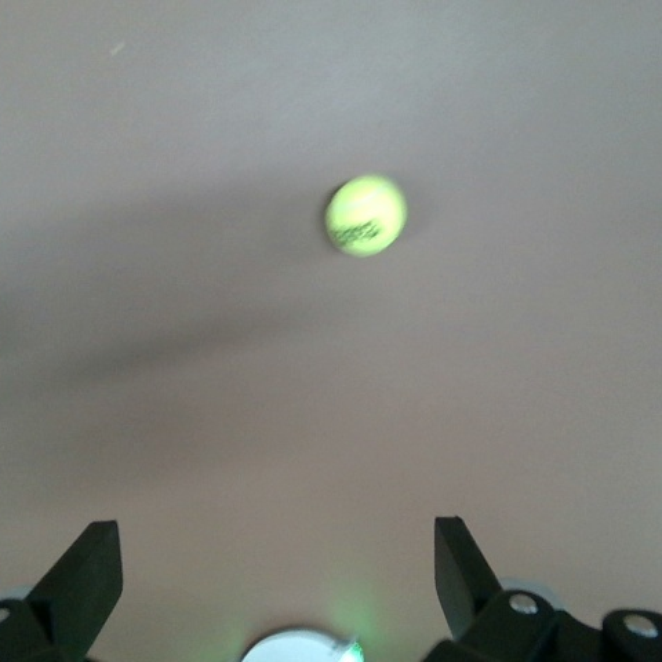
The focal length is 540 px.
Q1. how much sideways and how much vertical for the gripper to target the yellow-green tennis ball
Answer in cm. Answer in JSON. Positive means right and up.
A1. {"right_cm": 6.1, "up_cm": 13.1}

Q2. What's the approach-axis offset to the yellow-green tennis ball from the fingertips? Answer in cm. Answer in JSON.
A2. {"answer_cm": 32.3}

